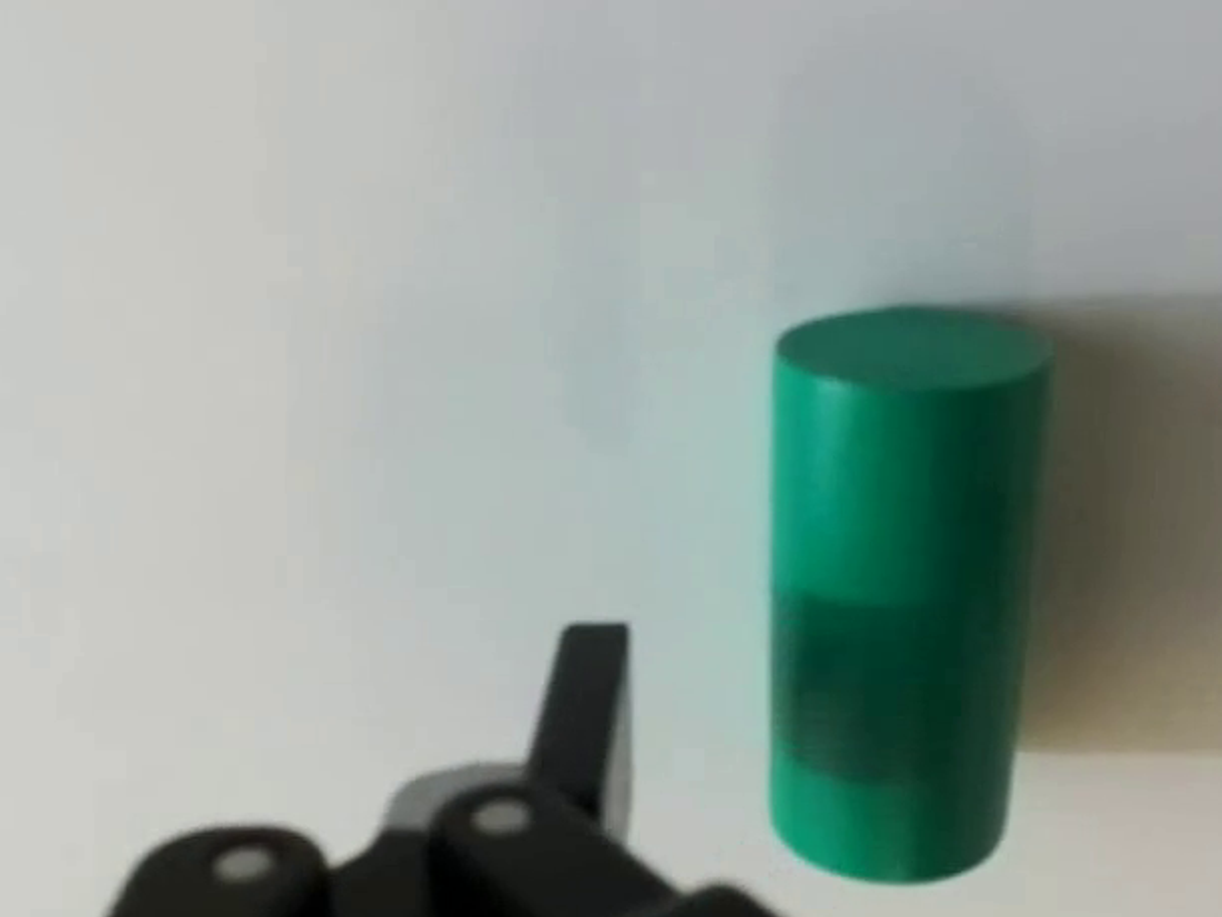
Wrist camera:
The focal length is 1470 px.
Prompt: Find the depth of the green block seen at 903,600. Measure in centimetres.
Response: Somewhere near 15.1 cm.

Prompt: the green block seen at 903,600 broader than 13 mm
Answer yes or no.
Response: Yes.

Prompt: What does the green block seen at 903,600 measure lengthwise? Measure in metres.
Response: Estimated 0.064 m.

